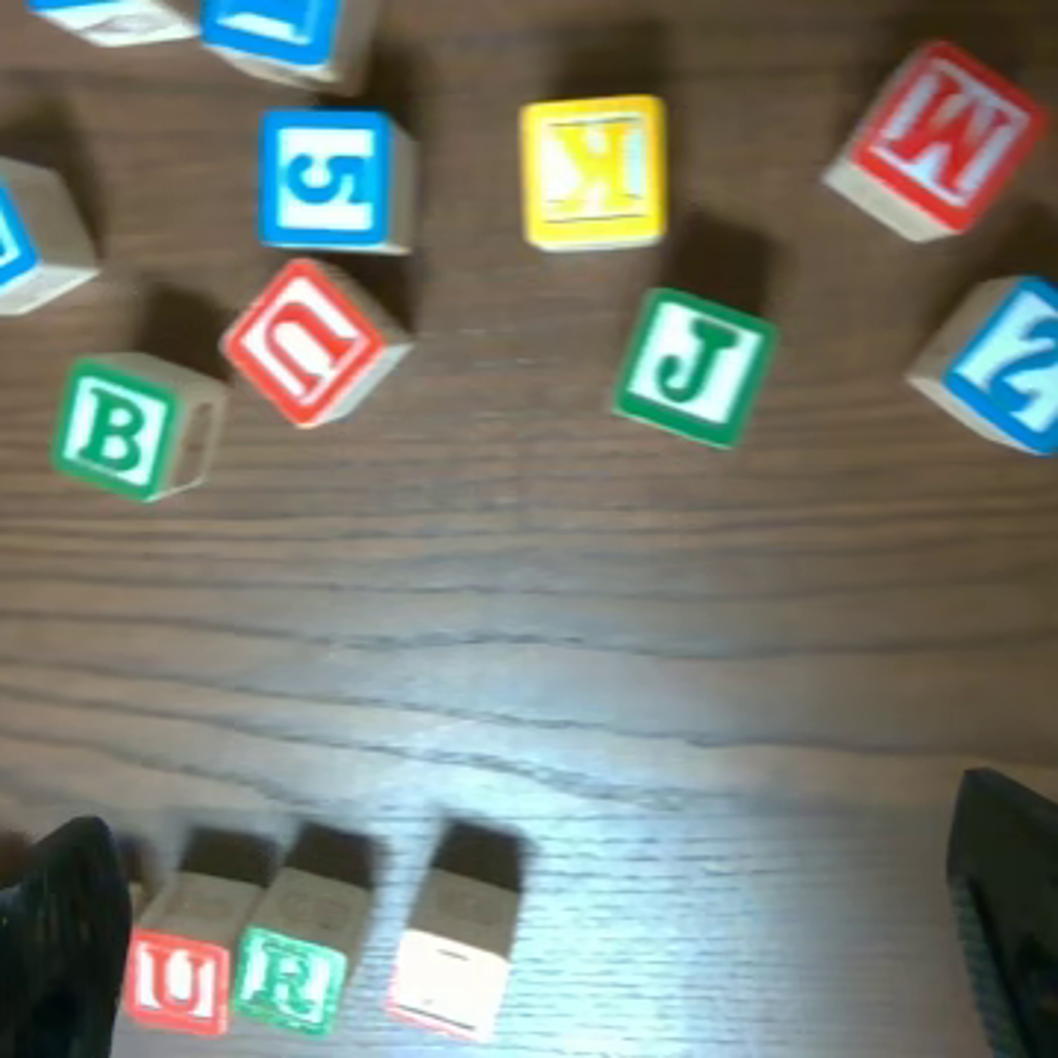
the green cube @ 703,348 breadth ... 3.1 cm
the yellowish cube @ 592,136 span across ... 3.1 cm
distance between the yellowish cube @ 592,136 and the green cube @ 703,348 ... 5.3 cm
